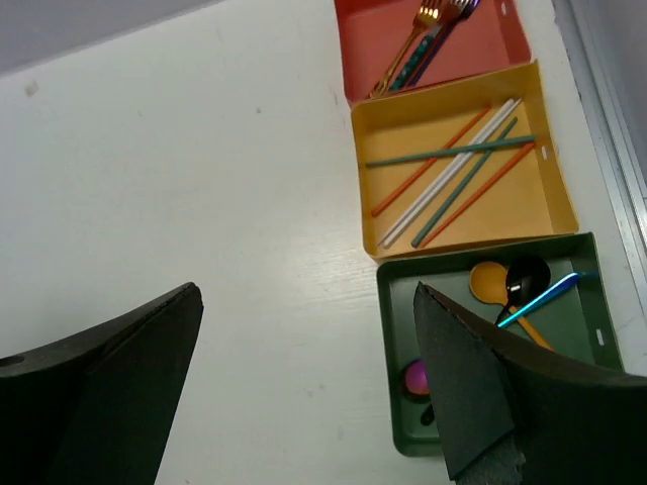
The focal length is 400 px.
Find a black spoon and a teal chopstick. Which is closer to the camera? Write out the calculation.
Black spoon: at (529, 273), depth ≈ 40.5 cm
Teal chopstick: at (455, 194), depth ≈ 44.9 cm
Compare the depths: 40.5 < 44.9
Answer: black spoon
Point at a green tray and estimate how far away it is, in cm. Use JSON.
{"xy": [573, 322], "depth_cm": 39.1}
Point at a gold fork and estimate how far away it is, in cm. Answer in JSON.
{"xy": [428, 20], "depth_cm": 50.9}
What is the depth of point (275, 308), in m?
0.484
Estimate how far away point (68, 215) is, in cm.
61.4
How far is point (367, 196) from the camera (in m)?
0.471
